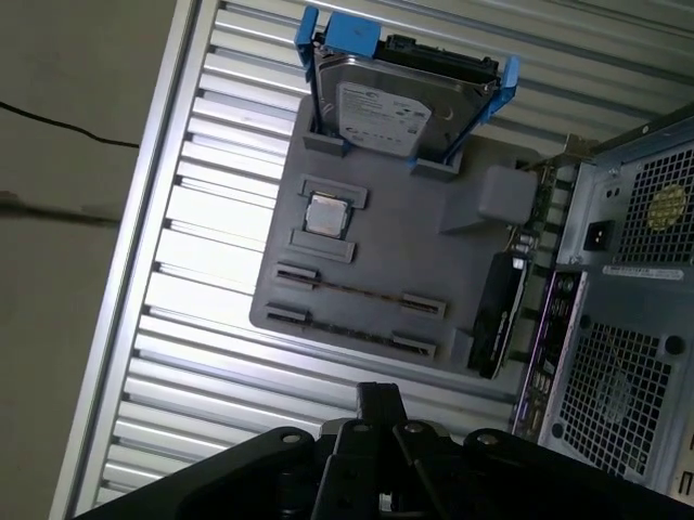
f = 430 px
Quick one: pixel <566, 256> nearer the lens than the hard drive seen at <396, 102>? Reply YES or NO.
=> NO
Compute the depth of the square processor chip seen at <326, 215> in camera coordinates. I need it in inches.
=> approx. 14.2in
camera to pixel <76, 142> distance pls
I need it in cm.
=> approx. 104.6cm
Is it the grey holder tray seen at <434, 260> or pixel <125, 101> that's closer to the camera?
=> the grey holder tray seen at <434, 260>
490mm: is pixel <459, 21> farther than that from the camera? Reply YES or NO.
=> NO
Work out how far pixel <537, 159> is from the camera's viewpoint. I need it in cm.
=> approx. 37.4cm
